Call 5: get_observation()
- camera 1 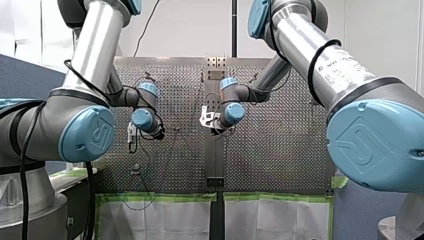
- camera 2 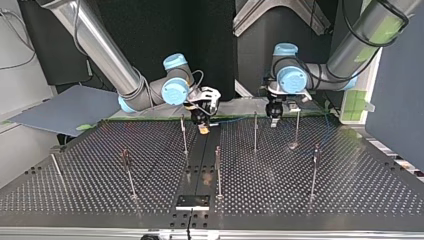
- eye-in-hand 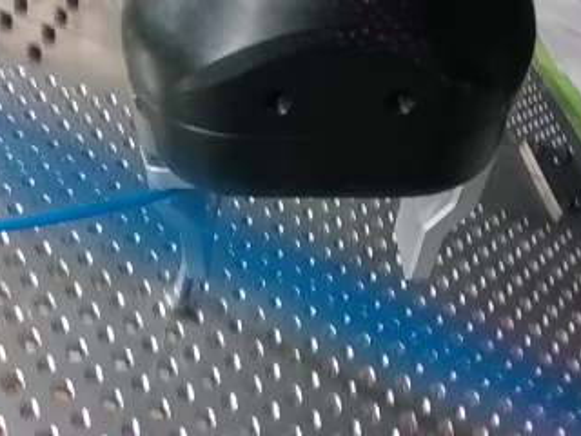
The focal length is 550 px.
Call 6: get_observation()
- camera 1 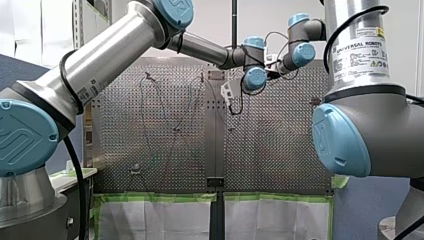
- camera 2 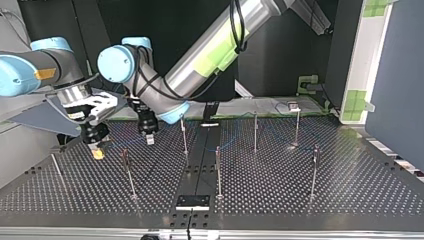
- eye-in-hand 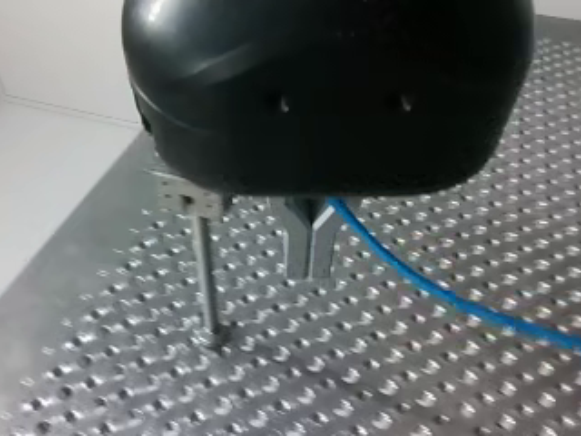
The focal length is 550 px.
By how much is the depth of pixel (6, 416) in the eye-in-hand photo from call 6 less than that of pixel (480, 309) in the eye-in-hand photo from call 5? 7.2 cm.
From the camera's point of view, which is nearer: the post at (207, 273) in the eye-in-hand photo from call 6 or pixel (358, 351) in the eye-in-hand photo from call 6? The post at (207, 273) in the eye-in-hand photo from call 6.
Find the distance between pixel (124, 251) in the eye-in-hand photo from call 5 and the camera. 28.2 cm.
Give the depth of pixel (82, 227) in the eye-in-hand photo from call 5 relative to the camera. 28.3 cm.
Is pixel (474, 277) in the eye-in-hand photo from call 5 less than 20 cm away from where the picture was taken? No.
